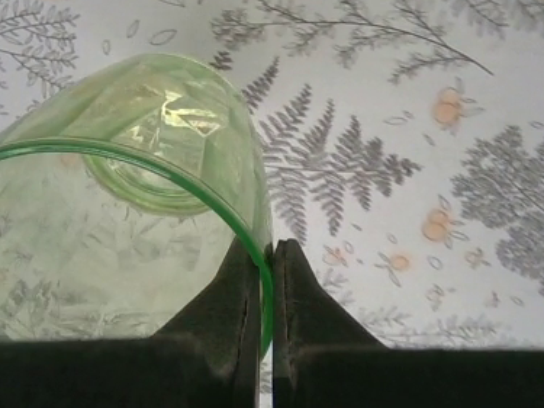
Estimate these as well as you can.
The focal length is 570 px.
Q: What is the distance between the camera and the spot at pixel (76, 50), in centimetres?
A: I'd say 25.3 cm.
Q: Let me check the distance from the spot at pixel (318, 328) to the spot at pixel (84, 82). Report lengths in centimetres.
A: The distance is about 14.5 cm.
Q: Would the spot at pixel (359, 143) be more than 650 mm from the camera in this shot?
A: no
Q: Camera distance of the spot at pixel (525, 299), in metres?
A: 0.291 m.
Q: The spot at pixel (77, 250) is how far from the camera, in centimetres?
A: The camera is 16.7 cm from the spot at pixel (77, 250).
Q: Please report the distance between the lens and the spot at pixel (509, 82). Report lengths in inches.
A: Estimated at 9.6 in.
